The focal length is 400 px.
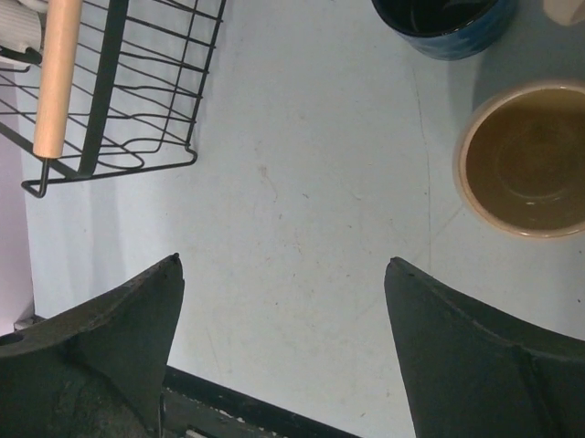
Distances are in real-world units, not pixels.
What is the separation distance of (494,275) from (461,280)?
0.087 ft

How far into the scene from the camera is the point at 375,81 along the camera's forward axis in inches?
13.75

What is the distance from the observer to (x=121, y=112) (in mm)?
518

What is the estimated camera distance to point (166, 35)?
46.3 cm

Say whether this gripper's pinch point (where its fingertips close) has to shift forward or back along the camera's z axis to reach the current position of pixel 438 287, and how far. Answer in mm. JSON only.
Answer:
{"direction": "back", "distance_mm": 39}

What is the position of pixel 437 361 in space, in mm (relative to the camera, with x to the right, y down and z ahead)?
(36, 36, 99)

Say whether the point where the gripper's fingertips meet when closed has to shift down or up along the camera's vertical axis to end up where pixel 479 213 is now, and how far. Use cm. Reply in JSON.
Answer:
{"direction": "up", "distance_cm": 2.0}

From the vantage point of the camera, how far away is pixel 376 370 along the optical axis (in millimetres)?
382

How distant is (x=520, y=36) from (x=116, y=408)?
0.34m

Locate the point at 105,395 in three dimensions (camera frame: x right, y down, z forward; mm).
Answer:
(-40, 38, 84)

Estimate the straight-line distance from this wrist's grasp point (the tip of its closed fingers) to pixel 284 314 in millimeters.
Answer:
293

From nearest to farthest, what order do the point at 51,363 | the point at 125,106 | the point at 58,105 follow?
1. the point at 51,363
2. the point at 58,105
3. the point at 125,106

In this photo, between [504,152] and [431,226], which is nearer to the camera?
[504,152]

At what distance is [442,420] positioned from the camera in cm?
9.5

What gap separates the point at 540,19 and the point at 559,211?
14.5cm

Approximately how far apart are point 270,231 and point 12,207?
579 millimetres

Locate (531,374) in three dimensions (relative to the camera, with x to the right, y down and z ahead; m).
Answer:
(0.037, 0.024, 0.061)

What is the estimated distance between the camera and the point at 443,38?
0.822ft

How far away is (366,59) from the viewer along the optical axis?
351 mm

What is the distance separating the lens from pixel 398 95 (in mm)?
340

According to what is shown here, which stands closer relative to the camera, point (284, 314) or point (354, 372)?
point (354, 372)

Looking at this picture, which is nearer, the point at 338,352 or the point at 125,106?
the point at 338,352

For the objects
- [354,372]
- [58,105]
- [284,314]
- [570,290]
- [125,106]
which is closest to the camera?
[58,105]

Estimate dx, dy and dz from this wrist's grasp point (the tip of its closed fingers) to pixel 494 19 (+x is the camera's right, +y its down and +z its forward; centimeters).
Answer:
(13.1, -14.4, 9.9)

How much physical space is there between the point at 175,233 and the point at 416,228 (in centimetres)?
29.7

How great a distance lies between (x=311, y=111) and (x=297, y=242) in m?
0.13

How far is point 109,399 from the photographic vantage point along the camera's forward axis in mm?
86
